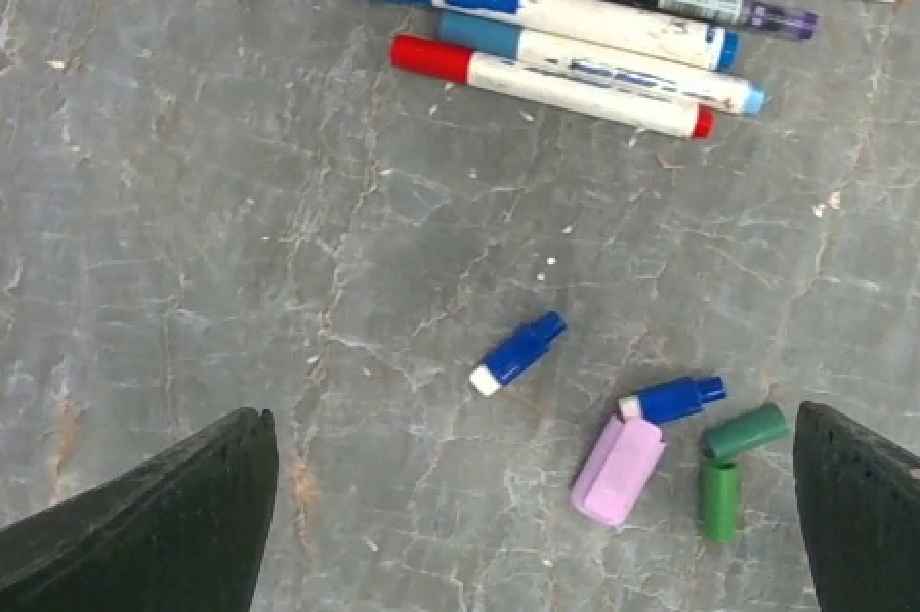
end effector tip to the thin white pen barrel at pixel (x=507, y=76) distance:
20.7 cm.
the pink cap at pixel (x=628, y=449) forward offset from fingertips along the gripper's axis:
9.2 cm.
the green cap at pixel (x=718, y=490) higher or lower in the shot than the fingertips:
Lower.
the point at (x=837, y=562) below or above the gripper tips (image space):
Below.
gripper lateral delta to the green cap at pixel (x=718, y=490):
7.0 cm right.
